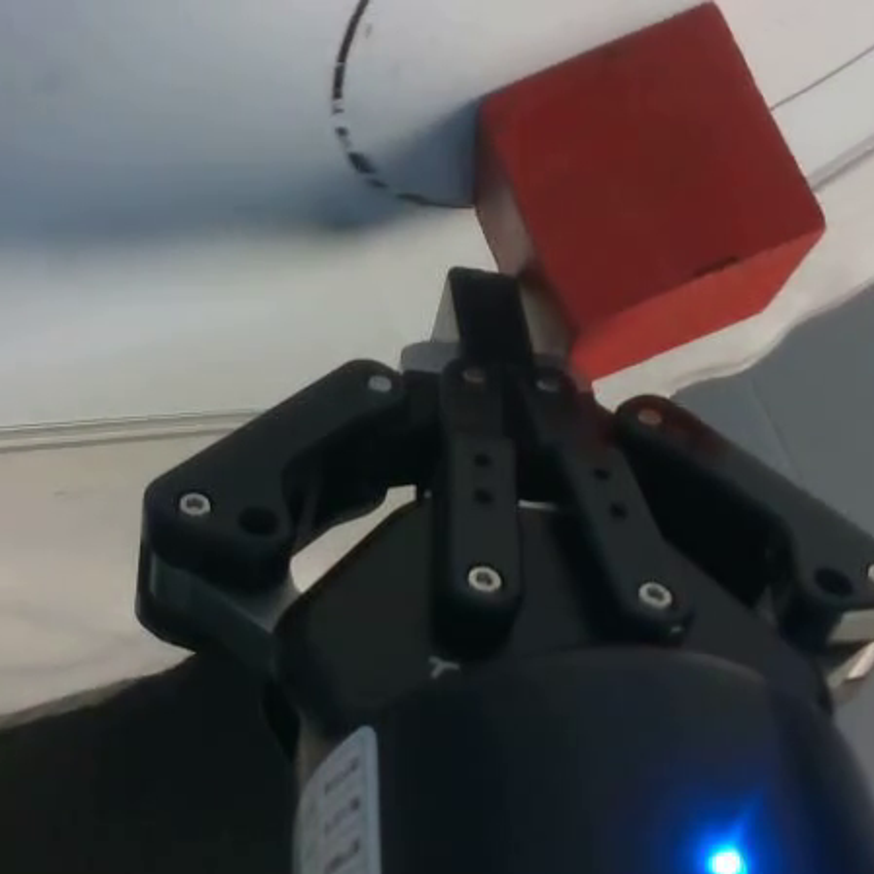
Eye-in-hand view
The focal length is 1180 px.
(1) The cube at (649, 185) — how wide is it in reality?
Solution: About 4.7 cm, judging by the image.
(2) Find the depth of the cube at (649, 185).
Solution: Around 21.3 cm.
